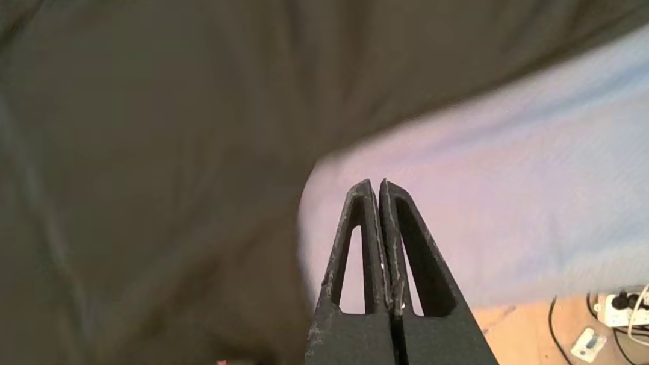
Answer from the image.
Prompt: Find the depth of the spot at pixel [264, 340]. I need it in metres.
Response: Looks like 0.407 metres.

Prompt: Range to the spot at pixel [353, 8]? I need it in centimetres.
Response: Roughly 34.6 centimetres from the viewpoint.

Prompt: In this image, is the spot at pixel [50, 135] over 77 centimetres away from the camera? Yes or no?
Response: No

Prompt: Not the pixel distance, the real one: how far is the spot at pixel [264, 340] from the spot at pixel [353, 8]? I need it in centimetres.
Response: Straight line: 34.1 centimetres.

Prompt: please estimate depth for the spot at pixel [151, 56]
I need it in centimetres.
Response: It's 35.9 centimetres away.

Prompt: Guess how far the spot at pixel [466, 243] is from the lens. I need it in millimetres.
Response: 371 millimetres, roughly.

